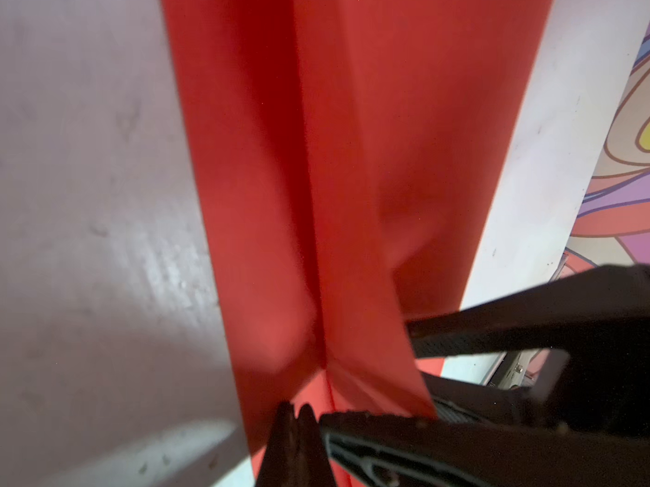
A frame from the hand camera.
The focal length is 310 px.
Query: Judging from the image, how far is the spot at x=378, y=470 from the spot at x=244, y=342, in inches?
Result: 2.0 inches
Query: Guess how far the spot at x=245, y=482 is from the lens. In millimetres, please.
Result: 93 millimetres
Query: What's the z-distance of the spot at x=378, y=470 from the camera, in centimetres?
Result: 8.5 centimetres
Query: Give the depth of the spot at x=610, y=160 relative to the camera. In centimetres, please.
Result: 47.3 centimetres
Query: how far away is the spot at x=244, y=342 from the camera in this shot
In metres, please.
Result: 0.074 metres
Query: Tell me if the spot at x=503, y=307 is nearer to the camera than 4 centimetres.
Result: No
